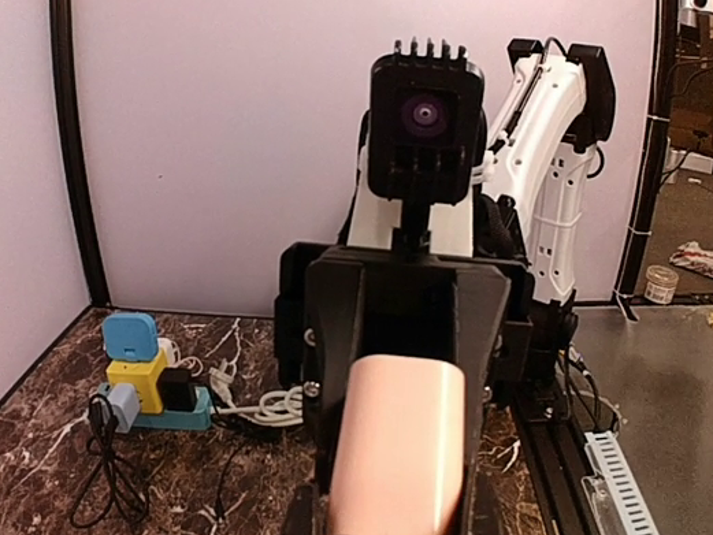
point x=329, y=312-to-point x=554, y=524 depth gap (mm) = 264
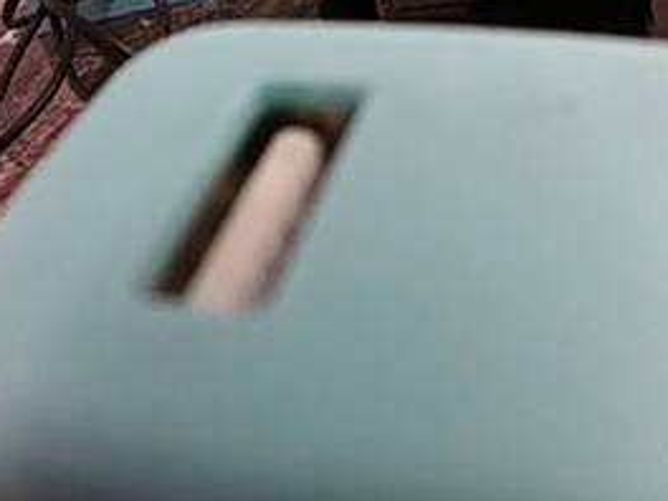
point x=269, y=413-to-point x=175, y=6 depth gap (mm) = 389
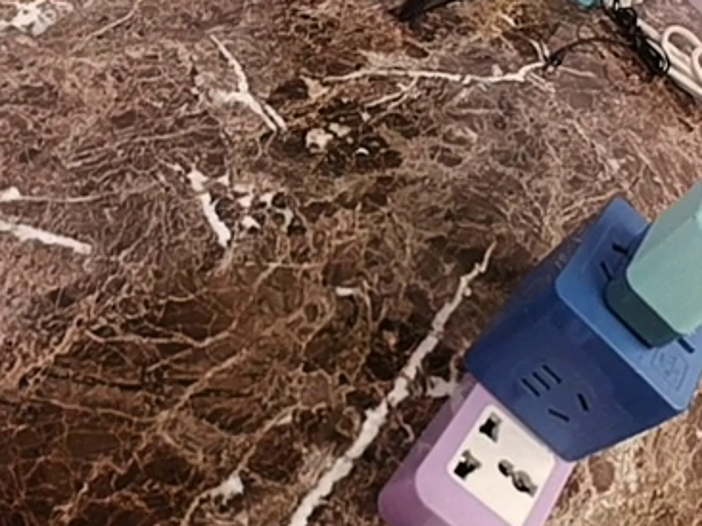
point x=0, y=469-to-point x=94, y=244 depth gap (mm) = 55
